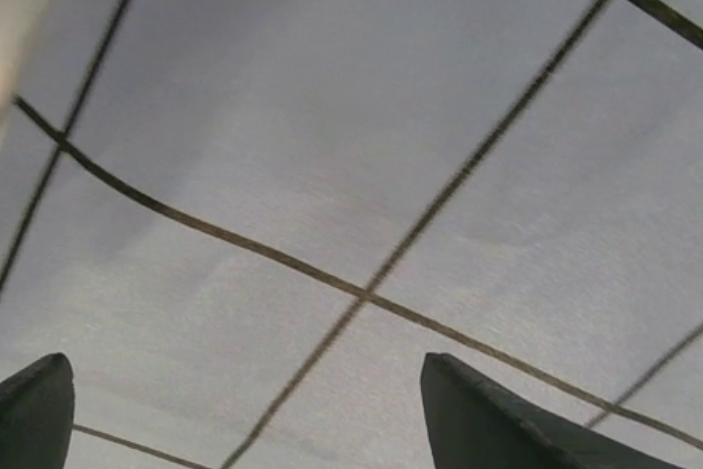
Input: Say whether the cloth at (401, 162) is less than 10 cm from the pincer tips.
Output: yes
